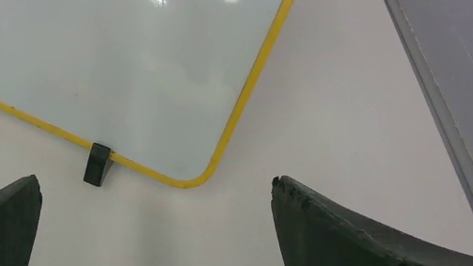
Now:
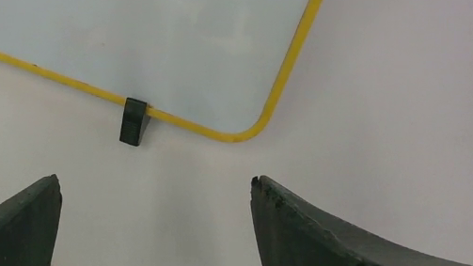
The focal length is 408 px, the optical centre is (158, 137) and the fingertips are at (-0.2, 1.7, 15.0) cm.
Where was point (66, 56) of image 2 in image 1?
[42, 102]
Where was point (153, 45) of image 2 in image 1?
[120, 98]
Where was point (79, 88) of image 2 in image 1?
[50, 131]
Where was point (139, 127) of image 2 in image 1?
[102, 169]
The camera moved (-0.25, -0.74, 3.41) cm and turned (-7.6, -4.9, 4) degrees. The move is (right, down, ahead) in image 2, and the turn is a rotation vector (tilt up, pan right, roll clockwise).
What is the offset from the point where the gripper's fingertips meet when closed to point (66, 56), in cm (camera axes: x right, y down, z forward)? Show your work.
Same point in image 1: (42, 102)
Lens distortion: small
With the camera's turn undone = (42, 102) rotated by (7.6, 4.9, -4) degrees = (73, 55)
Shift in x = 73 - 66 = 7 px, too small to triangulate
Estimated depth ≈ 25.6 cm
Right of the camera = (x - centre x) * depth / focal length = (66 - 158) * 25.6 / 408 = -5.8 cm
Down from the camera = (y - centre y) * depth / focal length = (56 - 137) * 25.6 / 408 = -5.1 cm
Offset = (right, down, depth) - fingertips = (-5.8, -5.1, 25.6) - (-0.2, 1.7, 15.0) = (-5.6, -6.8, 10.6) cm
If I closed now, would that point be between the fingertips? no
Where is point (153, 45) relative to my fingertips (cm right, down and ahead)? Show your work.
Same point in image 1: (120, 98)
Lens distortion: small
With the camera's turn undone = (120, 98) rotated by (7.6, 4.9, -4) degrees = (150, 44)
Shift in x = 150 - 153 = -3 px, too small to triangulate
Estimated depth ≈ 23.4 cm
Right of the camera = (x - centre x) * depth / focal length = (153 - 158) * 23.4 / 408 = -0.3 cm
Down from the camera = (y - centre y) * depth / focal length = (45 - 137) * 23.4 / 408 = -5.3 cm
Offset = (right, down, depth) - fingertips = (-0.3, -5.3, 23.4) - (-0.2, 1.7, 15.0) = (-0.1, -7.0, 8.4) cm
If I closed now, would that point be between the fingertips? no
